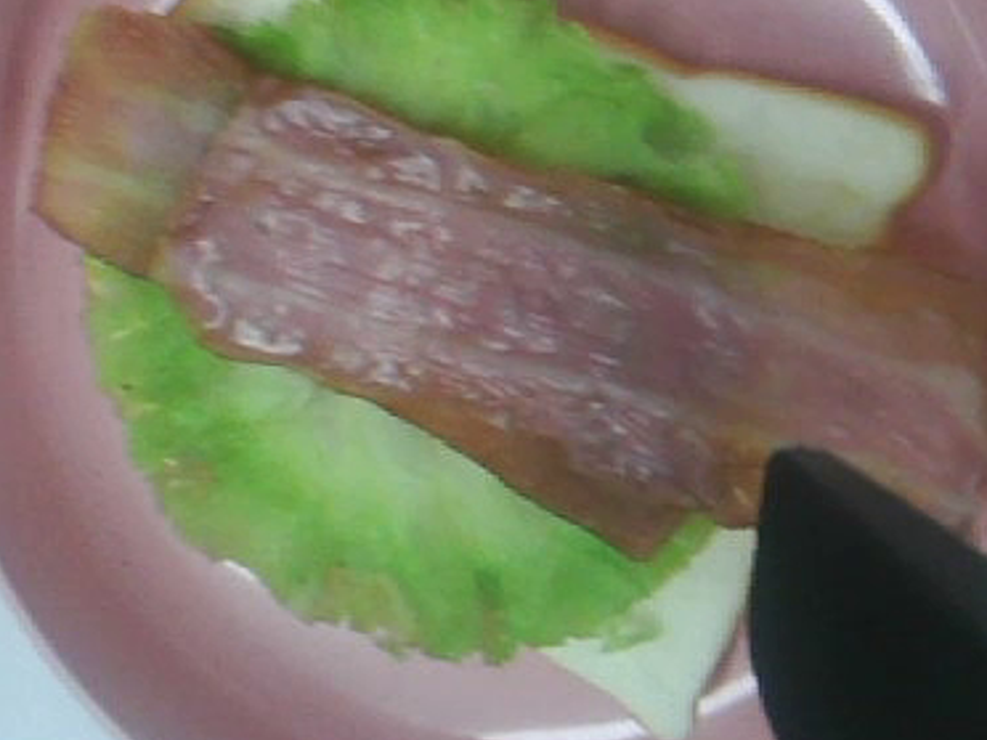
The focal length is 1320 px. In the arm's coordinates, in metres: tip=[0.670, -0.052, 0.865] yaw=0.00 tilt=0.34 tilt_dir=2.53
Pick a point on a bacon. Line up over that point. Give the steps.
Bacon: pixel (619, 348)
Going straight down, the gripper lands at: (483, 323)
Gap right in the image ≈ 0.021 m
Gap up in the image ≈ -0.002 m
Image right, in the arm's axes = (cos(yaw), sin(yaw)) = (cos(0.00), sin(0.00)) = (1.000, 0.000)
Image up, in the arm's axes = (-sin(yaw), cos(yaw)) = (0.000, 1.000)
Move = gap right × image right + gap up × image up = 0.021 × (1.000, 0.000) + (-0.002) × (0.000, 1.000) = (0.021, -0.002) m
Goal = tip + move = (0.670, -0.052) + (0.021, -0.002) = (0.691, -0.054) m
Length of the move = √(0.021² + (-0.002)²) = 0.021 m
Lined up before the move (within 0.02 m)? 0.021 ≥ 0.02, so no
